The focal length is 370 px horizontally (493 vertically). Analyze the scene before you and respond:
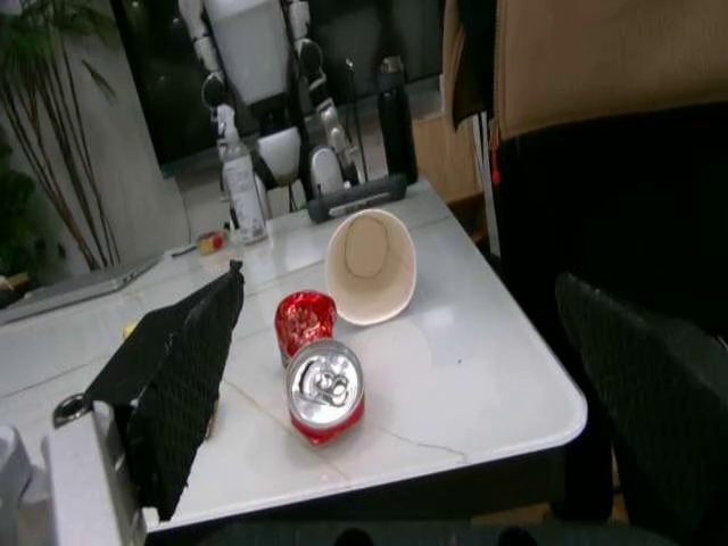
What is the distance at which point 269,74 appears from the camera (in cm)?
103.7

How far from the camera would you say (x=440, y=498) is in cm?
20.0

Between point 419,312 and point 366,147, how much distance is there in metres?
2.120

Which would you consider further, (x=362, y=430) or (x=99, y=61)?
(x=99, y=61)

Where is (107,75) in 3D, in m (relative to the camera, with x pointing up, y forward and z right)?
(0.972, 2.386, -1.626)

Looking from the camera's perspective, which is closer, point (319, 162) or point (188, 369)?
point (188, 369)

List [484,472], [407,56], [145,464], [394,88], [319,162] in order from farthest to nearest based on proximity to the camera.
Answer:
[407,56], [319,162], [394,88], [484,472], [145,464]

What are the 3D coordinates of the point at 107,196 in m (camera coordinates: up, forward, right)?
(0.425, 2.629, -1.790)

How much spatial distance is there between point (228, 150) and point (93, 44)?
2.300 meters

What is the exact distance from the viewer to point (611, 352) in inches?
3.72

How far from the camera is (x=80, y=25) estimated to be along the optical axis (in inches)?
84.65

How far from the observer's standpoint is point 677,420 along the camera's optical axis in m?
0.077

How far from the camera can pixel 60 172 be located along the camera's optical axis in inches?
97.09

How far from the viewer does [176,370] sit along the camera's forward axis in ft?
0.269

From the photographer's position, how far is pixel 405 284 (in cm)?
35.1

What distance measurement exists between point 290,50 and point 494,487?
106.4cm

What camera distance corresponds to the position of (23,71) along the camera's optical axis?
7.382 ft

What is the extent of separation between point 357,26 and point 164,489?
2412mm

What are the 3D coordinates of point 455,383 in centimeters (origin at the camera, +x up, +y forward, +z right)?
(-5.4, 24.6, 6.4)

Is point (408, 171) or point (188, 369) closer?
point (188, 369)

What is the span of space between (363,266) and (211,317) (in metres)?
0.275

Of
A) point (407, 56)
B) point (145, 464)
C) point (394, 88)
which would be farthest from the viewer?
point (407, 56)

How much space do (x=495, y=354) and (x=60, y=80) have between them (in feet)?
9.960
